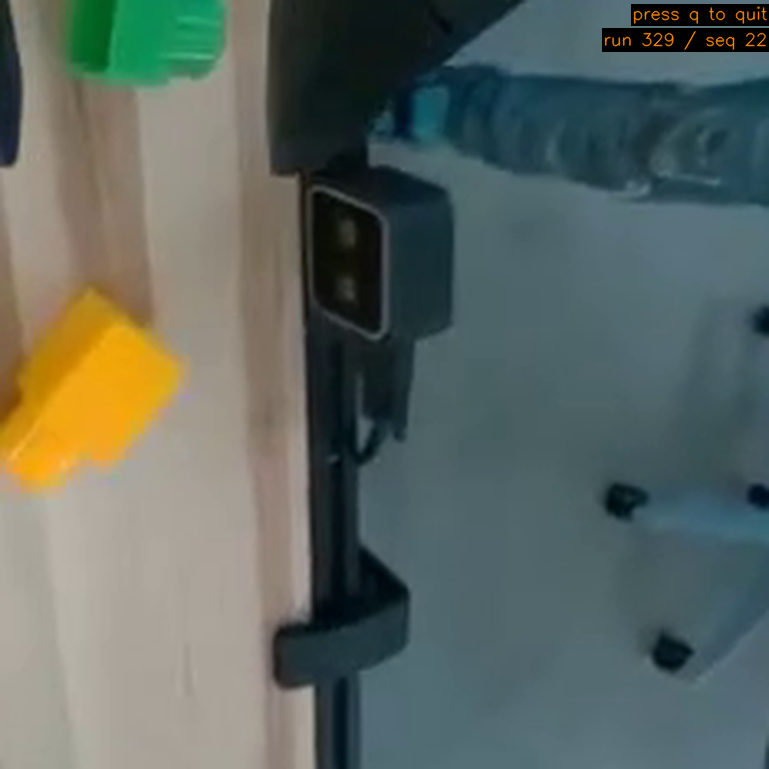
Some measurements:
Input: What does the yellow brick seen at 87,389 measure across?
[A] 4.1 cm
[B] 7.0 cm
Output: A
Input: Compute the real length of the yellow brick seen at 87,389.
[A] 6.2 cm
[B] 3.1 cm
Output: A
